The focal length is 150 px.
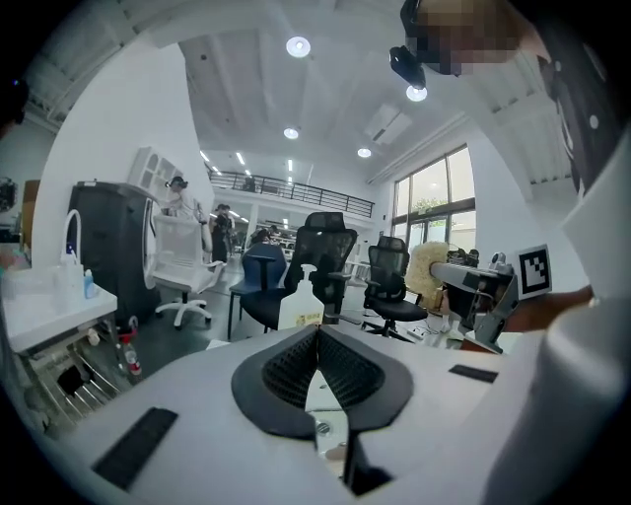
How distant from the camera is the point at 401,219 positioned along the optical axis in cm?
528.5

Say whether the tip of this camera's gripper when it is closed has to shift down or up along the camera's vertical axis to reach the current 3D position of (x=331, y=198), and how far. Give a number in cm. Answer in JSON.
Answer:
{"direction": "up", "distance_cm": 237.8}

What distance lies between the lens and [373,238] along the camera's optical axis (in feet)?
21.451

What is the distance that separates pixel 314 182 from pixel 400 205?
3831 millimetres

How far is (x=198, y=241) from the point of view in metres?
0.934

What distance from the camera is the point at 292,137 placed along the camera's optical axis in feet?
15.485

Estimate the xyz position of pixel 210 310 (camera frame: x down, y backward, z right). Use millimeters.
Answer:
(675, -1412, -1202)

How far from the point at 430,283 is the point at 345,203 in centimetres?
680.7

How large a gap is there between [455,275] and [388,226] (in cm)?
642.3

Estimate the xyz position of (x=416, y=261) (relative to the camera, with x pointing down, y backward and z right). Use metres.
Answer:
(0.019, -0.228, 0.171)

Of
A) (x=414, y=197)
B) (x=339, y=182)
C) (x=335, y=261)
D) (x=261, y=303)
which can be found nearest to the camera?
(x=261, y=303)

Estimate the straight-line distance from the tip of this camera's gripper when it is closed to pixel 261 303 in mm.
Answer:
794

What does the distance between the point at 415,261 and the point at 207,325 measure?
5.350 ft

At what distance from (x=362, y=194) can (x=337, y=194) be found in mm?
1227

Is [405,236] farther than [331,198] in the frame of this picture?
No

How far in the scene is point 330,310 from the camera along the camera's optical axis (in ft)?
2.910

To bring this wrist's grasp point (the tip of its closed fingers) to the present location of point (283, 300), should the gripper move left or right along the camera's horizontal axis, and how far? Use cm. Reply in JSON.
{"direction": "left", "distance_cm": 9.1}

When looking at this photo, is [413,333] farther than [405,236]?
No

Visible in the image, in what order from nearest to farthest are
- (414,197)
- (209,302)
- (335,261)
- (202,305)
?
(335,261) → (202,305) → (209,302) → (414,197)

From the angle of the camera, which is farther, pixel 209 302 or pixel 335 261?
pixel 209 302

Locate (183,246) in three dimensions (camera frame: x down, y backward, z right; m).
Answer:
(-0.035, -0.921, -1.020)

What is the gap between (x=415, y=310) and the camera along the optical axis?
3.668ft

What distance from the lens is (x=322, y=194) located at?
6.375 m

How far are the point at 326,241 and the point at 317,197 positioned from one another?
18.698 feet

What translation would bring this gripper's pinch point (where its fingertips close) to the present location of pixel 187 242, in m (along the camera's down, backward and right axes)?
(-0.117, -0.808, -0.981)

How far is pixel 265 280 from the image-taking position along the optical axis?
1.013 m

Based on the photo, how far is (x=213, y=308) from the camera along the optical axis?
1.480m
